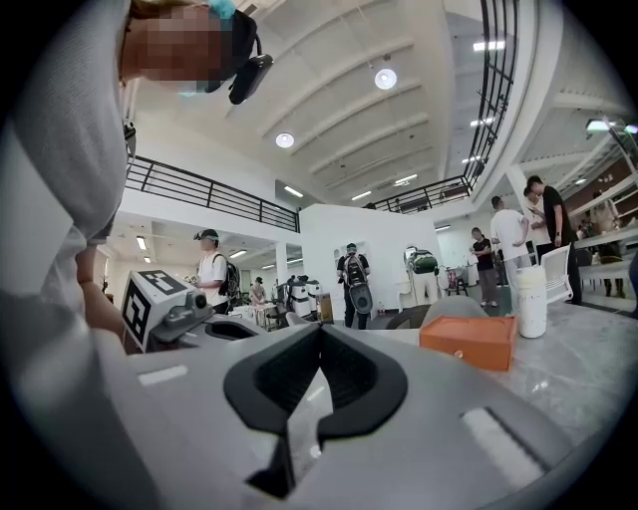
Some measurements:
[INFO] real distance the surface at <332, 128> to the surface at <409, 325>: 613 cm
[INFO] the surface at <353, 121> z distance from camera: 429 cm
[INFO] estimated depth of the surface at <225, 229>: 305 cm
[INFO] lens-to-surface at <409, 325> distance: 107 cm
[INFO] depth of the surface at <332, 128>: 459 cm
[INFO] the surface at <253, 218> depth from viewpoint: 401 cm
